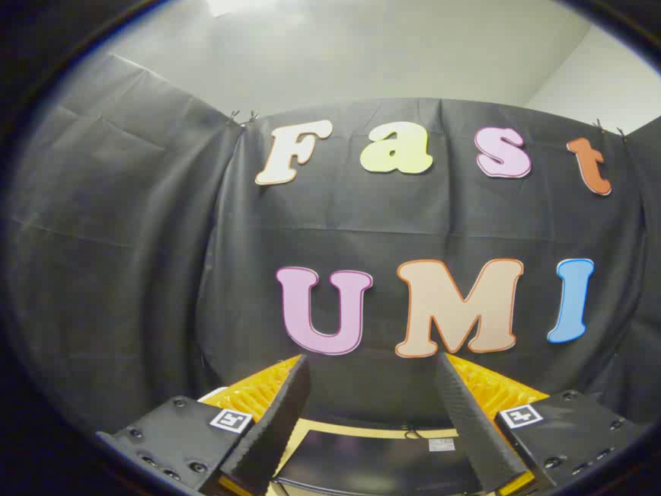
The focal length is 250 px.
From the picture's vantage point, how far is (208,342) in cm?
81.3

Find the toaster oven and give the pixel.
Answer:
(375, 474)

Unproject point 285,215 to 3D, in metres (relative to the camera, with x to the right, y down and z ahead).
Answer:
(-0.154, -0.125, 0.823)

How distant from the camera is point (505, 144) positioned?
0.631 m

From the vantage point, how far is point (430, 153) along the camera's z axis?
0.711 metres

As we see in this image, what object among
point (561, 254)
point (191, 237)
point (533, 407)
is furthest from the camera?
point (191, 237)

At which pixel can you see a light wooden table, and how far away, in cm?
(371, 430), 55.2 cm

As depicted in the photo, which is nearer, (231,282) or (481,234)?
(481,234)

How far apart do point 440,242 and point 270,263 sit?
528mm

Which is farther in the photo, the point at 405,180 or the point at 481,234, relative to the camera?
the point at 405,180

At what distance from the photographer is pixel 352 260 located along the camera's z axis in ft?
2.341

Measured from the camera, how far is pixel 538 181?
568mm

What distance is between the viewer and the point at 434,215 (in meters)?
0.663

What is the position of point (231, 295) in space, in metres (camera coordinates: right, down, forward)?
(-0.355, 0.184, 0.824)

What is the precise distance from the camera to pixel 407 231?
26.80 inches

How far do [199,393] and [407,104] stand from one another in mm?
1516

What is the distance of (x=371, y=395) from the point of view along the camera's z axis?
61.3cm

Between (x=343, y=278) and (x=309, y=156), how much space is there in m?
0.523

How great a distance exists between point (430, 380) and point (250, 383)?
2.191 feet
